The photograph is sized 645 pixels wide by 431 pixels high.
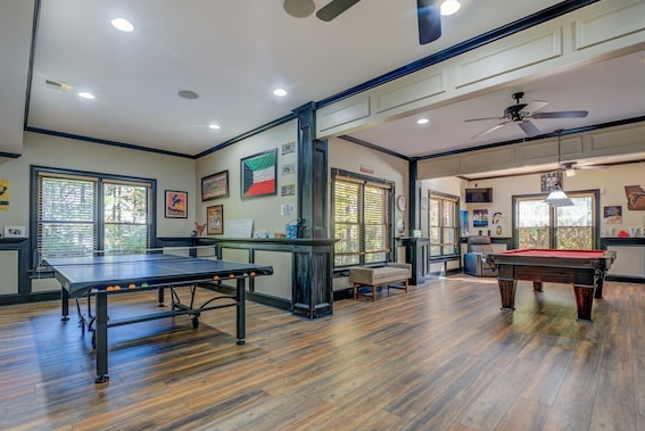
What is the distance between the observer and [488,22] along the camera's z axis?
2.77 meters

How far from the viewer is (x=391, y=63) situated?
3449mm

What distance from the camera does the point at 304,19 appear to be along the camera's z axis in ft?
8.87

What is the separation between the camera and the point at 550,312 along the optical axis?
15.2ft

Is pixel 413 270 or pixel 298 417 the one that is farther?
pixel 413 270

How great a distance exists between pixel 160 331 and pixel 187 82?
288 centimetres

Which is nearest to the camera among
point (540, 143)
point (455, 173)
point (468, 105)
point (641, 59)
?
point (641, 59)

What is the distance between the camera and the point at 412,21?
275cm

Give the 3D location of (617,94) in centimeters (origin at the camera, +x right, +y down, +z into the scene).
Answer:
(360, -148, 409)

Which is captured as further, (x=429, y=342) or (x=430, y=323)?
(x=430, y=323)

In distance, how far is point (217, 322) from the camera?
4.01 meters

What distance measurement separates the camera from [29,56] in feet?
8.06

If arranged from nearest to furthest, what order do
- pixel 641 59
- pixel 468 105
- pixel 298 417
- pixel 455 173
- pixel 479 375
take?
pixel 298 417, pixel 479 375, pixel 641 59, pixel 468 105, pixel 455 173

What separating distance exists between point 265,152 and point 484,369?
4.19 metres

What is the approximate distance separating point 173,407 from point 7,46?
2763mm

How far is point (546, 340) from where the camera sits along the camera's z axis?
3.42 m

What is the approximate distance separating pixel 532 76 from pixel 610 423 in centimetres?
248

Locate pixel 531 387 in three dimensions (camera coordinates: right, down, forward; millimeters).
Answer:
(1513, 1245, 2391)

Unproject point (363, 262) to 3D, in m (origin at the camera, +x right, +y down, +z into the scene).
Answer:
(0.76, 0.87, 6.13)

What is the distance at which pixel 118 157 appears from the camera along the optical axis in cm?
620

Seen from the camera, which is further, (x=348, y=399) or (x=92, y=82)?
(x=92, y=82)

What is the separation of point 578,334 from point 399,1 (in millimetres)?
3815

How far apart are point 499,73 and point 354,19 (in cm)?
133
